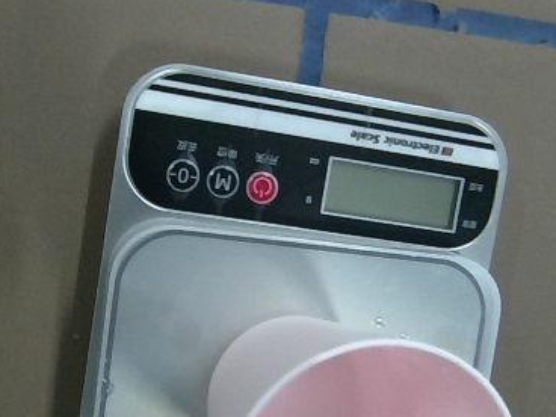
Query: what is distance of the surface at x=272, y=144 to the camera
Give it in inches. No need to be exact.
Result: The depth is 10in.
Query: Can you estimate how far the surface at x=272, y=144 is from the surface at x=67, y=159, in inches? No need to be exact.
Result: Straight line: 3in.
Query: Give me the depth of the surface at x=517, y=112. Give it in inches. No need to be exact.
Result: Roughly 12in.
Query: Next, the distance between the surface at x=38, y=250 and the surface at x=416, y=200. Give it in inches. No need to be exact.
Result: It's about 6in.
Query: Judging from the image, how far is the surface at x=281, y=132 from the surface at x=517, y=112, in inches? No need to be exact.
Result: Looks like 4in.
